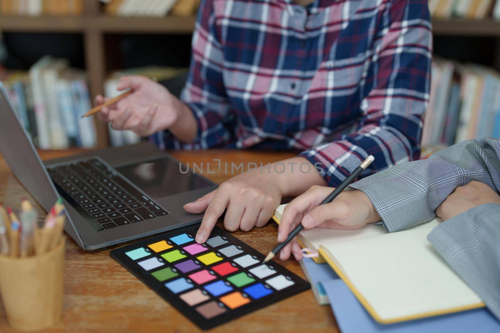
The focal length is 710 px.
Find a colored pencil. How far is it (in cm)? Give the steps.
Position in the image: (324, 202)
Edges: (262, 262), (372, 155)
Span in pixels = √((372 - 262)² + (262 - 155)²) = 153 px
Physical span ≈ 18.7 cm
Depth = focal length × physical span / span in pixels = 710 × 18.7 / 153 = 86.8 cm
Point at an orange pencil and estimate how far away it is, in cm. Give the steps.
Position in the image: (107, 104)
Edges: (80, 117), (132, 90)
Span in pixels = √((132 - 80)² + (117 - 90)²) = 59 px
Physical span ≈ 9.4 cm
Depth = focal length × physical span / span in pixels = 710 × 9.4 / 59 = 113.1 cm
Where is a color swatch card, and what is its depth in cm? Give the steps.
Position in the image: (208, 275)
Edges: (111, 254), (307, 288)
Span in pixels = √((307 - 111)² + (288 - 254)²) = 199 px
Physical span ≈ 22.6 cm
Depth = focal length × physical span / span in pixels = 710 × 22.6 / 199 = 80.6 cm
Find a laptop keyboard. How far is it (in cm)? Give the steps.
Position in the image: (103, 194)
Edges: (48, 168), (165, 214)
Span in pixels = √((165 - 48)² + (214 - 168)²) = 126 px
Physical span ≈ 17.8 cm
Depth = focal length × physical span / span in pixels = 710 × 17.8 / 126 = 100.3 cm
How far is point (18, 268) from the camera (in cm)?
70.1
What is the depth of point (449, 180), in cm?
90.3
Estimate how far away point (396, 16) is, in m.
1.149
